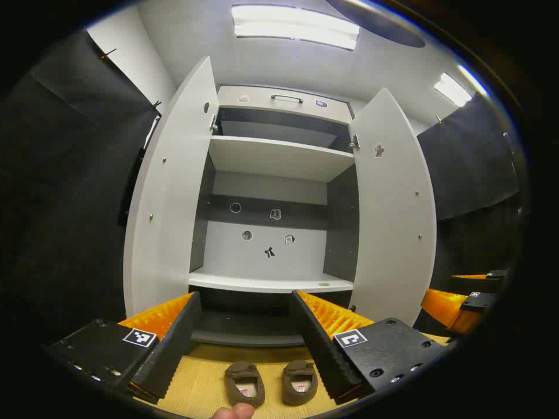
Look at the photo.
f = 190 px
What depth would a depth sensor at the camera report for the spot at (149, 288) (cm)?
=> 21.1 centimeters
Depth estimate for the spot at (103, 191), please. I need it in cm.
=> 51.7 centimeters
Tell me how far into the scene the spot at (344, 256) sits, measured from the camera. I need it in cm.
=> 57.9 centimeters
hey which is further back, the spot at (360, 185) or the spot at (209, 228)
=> the spot at (209, 228)
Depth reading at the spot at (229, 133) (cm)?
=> 71.1 centimeters
